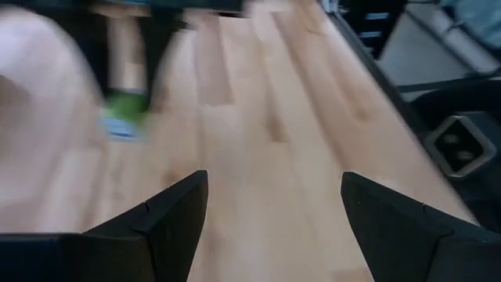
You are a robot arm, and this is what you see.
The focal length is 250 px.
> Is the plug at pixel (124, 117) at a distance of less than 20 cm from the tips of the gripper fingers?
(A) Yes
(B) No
A
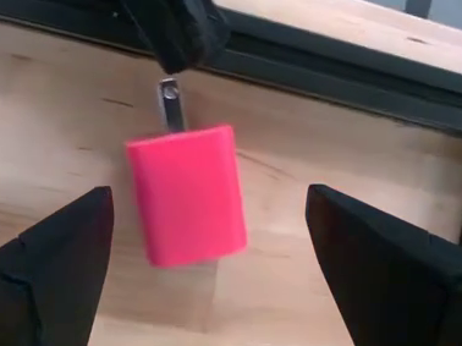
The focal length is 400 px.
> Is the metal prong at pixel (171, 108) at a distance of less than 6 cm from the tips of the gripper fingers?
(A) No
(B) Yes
B
